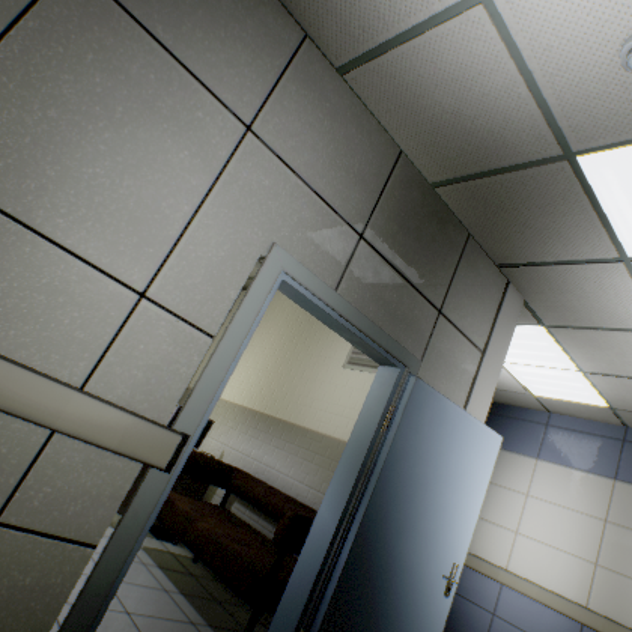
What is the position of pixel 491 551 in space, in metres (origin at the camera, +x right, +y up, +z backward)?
(2.33, -3.10, -6.23)

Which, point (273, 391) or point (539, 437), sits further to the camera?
point (539, 437)

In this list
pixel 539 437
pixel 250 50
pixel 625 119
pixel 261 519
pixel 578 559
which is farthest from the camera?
pixel 539 437

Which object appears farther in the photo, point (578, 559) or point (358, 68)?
point (578, 559)

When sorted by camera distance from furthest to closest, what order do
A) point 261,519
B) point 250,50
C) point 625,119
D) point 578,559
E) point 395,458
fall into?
point 578,559 → point 261,519 → point 395,458 → point 250,50 → point 625,119

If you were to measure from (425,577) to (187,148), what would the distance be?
118 inches

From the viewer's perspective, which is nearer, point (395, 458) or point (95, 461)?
point (95, 461)

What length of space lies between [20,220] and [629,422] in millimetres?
6388

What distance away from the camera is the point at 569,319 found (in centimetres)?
409

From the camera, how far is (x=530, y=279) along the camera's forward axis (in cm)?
379

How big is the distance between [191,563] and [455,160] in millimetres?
4433

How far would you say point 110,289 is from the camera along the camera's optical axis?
2.12 meters

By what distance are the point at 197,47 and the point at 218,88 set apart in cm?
19

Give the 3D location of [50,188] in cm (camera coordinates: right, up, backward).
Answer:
(-103, 50, -197)

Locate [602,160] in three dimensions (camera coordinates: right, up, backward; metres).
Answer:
(1.55, 0.84, -2.46)

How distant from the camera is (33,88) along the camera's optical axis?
6.32ft

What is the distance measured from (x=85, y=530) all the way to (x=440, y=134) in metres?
2.72

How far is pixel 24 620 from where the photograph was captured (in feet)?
6.51

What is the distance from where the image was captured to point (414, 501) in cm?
314

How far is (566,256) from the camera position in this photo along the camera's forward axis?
10.9ft

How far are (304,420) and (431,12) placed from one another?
384cm

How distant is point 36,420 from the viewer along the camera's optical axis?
194 cm

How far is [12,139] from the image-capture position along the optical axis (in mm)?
1896
